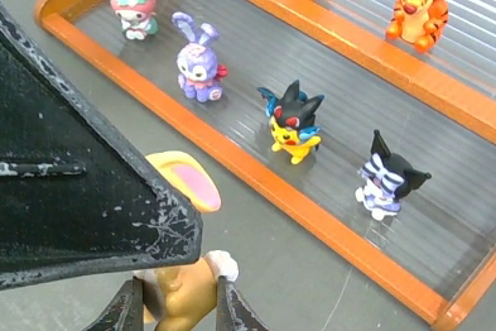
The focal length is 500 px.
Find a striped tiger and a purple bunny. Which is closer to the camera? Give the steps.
Striped tiger: pixel (418, 23), depth ≈ 27.3 cm
Purple bunny: pixel (202, 73), depth ≈ 42.2 cm
Compare the depths: 27.3 < 42.2
Closer: striped tiger
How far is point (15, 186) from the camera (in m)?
0.100
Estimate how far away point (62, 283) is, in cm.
40.4
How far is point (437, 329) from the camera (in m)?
0.340
